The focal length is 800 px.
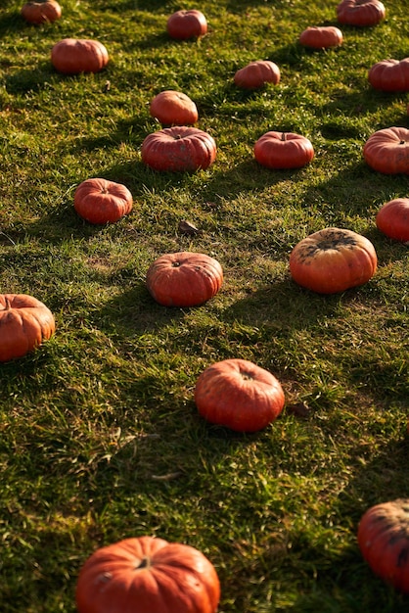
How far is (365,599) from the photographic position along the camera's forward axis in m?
3.44

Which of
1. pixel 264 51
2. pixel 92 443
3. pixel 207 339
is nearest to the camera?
pixel 92 443

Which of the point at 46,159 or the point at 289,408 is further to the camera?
the point at 46,159

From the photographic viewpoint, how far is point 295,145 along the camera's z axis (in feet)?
23.5

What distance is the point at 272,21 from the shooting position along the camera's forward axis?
34.0ft

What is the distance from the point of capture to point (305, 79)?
8984 mm

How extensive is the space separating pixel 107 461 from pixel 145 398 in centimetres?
55

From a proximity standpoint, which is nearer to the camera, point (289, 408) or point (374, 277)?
point (289, 408)

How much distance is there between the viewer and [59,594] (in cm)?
349

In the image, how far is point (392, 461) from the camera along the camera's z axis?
4.22 meters

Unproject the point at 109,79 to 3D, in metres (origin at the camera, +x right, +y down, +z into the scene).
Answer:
(-1.05, -2.49, 8.84)

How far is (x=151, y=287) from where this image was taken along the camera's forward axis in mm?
5430

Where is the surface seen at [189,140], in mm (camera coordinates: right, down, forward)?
(-133, -1456, 7043)

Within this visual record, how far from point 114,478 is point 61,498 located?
29 centimetres

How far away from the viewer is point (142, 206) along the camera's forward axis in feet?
22.0

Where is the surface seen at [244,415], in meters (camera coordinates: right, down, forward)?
(0.21, 0.58, 4.30)

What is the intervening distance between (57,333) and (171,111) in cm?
343

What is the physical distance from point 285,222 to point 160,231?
100 cm

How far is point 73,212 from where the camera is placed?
260 inches

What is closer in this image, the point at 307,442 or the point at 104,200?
the point at 307,442

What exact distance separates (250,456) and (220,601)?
910mm

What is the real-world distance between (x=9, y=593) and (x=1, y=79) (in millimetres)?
6597

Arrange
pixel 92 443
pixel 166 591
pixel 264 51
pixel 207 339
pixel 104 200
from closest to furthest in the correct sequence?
1. pixel 166 591
2. pixel 92 443
3. pixel 207 339
4. pixel 104 200
5. pixel 264 51
